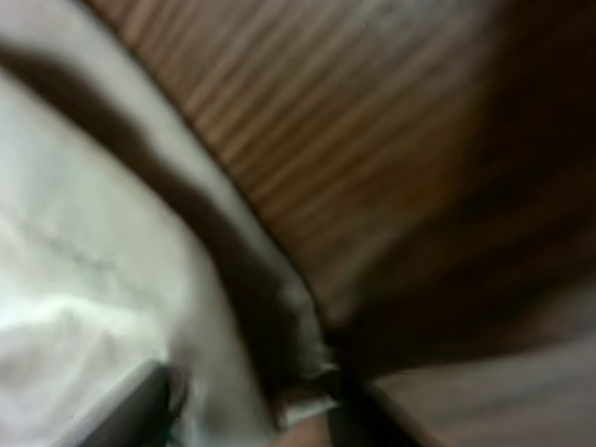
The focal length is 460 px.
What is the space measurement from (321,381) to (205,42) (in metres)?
0.067

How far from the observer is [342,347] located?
3.66 inches

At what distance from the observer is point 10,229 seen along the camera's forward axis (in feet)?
0.281

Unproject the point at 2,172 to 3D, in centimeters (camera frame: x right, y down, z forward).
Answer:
(-5.6, -1.0, 8.0)

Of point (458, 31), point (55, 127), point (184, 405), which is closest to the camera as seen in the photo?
point (458, 31)

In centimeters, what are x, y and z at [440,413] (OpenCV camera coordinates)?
(2.8, 3.8, 9.6)

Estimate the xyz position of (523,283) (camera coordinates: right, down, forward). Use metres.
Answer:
(0.033, 0.009, 0.071)

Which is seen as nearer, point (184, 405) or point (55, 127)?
point (55, 127)

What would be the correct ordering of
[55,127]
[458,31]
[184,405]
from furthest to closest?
[184,405]
[55,127]
[458,31]

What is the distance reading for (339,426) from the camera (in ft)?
0.255

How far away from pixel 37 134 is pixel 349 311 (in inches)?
2.52

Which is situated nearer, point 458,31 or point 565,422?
point 458,31

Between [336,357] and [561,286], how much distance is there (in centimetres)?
4.3

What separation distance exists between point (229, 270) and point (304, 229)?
0.053 ft

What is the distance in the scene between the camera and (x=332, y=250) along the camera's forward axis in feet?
0.256

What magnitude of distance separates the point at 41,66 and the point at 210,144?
0.099ft

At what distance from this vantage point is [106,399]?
10.5 cm

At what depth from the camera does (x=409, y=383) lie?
93mm

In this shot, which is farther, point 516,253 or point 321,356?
point 321,356

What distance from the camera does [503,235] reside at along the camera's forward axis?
67 millimetres

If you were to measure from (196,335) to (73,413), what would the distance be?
50 mm

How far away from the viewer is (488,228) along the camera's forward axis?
67 millimetres

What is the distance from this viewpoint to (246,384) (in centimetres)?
9.3
